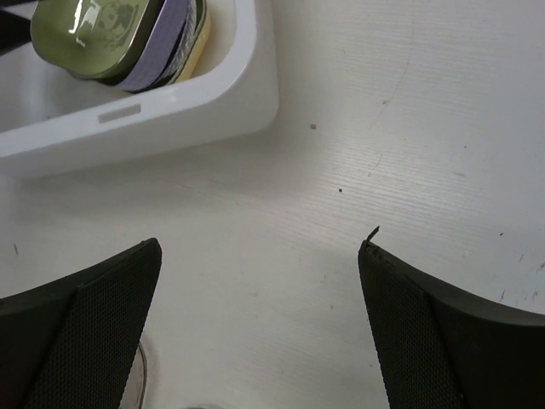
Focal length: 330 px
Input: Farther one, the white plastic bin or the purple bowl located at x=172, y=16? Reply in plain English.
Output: My answer is the purple bowl.
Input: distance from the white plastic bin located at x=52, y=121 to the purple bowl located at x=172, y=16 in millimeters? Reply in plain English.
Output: Looks like 154 mm.
